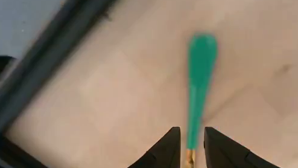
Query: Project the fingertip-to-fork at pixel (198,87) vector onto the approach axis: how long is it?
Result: 5.6 cm
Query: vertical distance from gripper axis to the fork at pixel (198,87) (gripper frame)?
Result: up by 1.2 cm
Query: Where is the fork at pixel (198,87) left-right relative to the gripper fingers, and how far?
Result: right by 0.6 cm
